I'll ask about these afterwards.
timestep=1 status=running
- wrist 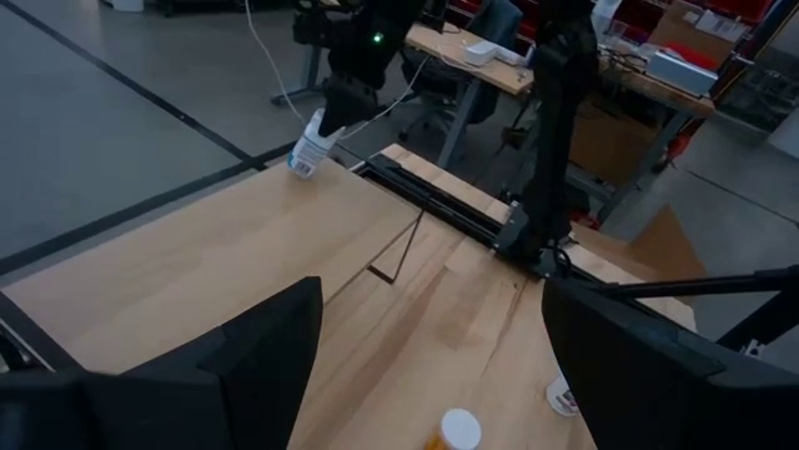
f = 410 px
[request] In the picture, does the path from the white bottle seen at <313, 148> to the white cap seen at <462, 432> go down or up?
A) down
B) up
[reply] A
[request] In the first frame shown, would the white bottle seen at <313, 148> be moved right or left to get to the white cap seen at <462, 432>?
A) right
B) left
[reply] A
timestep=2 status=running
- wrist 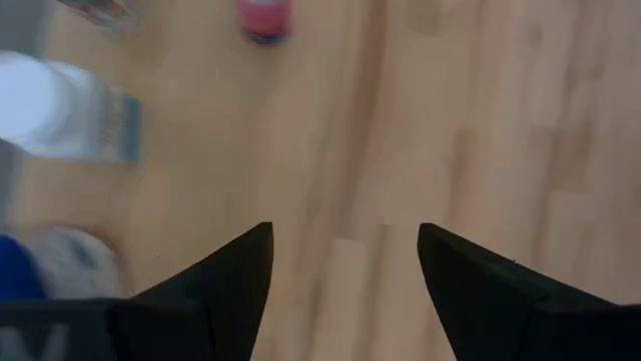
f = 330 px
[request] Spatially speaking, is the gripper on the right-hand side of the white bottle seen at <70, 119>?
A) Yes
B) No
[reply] A
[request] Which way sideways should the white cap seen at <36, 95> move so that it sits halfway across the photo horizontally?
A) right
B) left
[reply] A
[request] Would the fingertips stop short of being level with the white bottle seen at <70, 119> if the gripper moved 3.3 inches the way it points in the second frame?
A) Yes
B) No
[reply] B
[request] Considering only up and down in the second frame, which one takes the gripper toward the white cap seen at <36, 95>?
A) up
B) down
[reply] A
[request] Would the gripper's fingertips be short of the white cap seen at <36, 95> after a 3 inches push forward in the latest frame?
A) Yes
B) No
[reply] B
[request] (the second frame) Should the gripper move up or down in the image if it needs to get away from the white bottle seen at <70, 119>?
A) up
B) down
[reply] B
